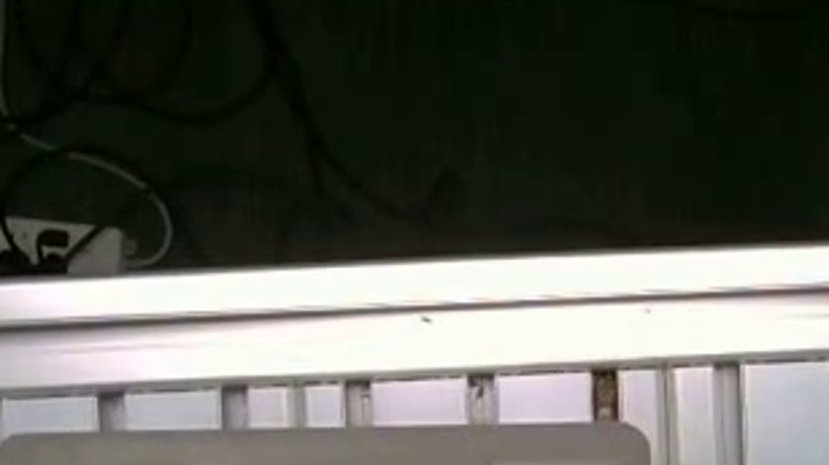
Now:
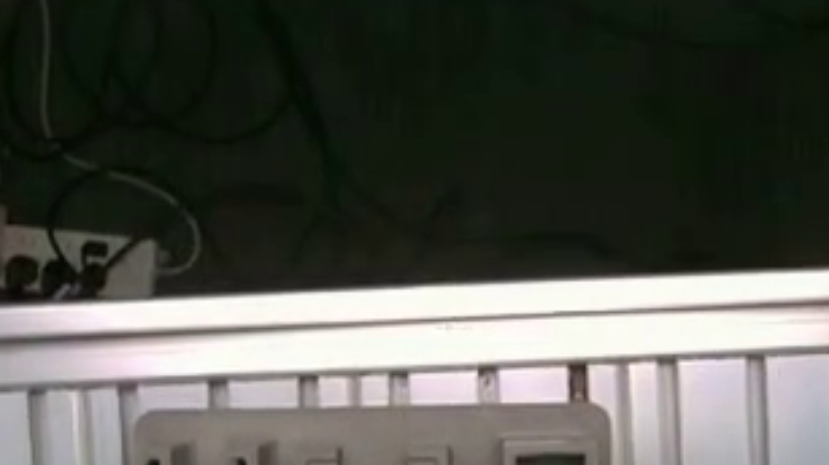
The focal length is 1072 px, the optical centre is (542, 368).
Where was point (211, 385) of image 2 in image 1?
[103, 398]
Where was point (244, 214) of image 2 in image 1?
[220, 201]
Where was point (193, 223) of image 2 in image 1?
[163, 209]
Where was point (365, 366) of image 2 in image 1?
[314, 372]
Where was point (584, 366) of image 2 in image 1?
[613, 372]
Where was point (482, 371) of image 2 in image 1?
[472, 379]
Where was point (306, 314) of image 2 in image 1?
[231, 302]
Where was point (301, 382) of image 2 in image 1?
[224, 395]
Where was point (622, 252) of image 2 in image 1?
[639, 242]
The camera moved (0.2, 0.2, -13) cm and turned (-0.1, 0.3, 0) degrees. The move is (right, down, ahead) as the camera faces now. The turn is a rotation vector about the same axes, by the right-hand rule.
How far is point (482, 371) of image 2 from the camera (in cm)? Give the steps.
In image 1: (472, 379)
Lens distortion: small
With the camera's turn undone = (472, 379) rotated by (0.1, -0.3, 0) degrees = (466, 377)
Parallax in x = 466 − 482 = -16 px
Pixels from centre = 466 − 542 = -76 px
Depth = (focal length × move right − pixels from centre × move ahead) ÷ parallax = (1072 × 0.2 − (-76) × (-13)) ÷ (-16) = (214.4 − 988) ÷ (-16) = -773.6 ÷ (-16) = 48.4 cm
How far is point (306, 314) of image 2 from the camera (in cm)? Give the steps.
In image 1: (231, 302)
Lens distortion: small
With the camera's turn undone = (231, 302) rotated by (0.1, -0.3, 0) degrees = (225, 300)
Parallax in x = 225 − 306 = -81 px
Pixels from centre = 225 − 542 = -317 px
Depth = (focal length × move right − pixels from centre × move ahead) ÷ parallax = (1072 × 0.2 − (-317) × (-13)) ÷ (-81) = (214.4 − 4121) ÷ (-81) = -3906.6 ÷ (-81) = 48.2 cm
